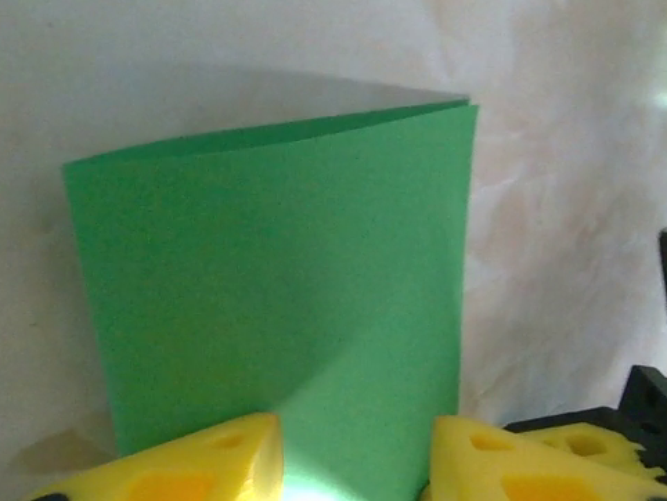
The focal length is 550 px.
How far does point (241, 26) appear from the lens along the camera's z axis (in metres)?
0.090

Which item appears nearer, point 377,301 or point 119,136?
point 119,136

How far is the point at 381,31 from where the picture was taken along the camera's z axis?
0.108m

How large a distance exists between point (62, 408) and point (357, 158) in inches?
2.58

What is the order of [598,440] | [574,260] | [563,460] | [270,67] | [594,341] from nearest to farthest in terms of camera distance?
[563,460]
[270,67]
[598,440]
[574,260]
[594,341]

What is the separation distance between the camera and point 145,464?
0.074m

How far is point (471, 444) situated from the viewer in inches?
3.07

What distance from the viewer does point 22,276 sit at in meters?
0.078

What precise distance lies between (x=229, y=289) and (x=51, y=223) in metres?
0.028

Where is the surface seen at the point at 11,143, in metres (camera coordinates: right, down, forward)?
(-0.043, -0.014, 0.073)

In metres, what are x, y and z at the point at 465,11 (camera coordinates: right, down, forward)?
(0.030, -0.055, 0.123)

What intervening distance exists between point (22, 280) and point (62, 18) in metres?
0.037

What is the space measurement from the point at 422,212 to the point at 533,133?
5.3cm

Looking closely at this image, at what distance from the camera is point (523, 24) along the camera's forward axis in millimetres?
138

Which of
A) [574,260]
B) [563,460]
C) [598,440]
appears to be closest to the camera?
[563,460]

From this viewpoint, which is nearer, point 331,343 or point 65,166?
point 65,166

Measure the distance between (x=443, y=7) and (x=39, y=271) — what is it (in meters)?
0.096

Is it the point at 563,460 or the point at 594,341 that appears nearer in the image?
the point at 563,460

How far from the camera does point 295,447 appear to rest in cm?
11.3

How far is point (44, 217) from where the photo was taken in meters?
0.078

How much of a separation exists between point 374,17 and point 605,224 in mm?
136

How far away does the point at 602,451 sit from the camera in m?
0.154

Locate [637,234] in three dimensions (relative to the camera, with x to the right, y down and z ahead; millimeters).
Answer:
(126, -7, 220)
